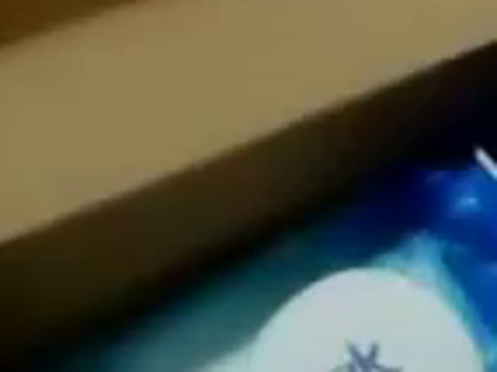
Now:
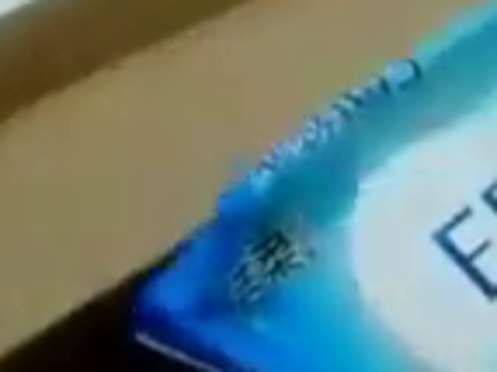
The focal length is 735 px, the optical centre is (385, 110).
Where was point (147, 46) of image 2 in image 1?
out of view
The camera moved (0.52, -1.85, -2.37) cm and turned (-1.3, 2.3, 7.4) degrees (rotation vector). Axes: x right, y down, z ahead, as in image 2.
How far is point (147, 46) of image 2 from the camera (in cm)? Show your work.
In image 1: out of view, so can't triangulate
Depth by eye ~ 30.6 cm
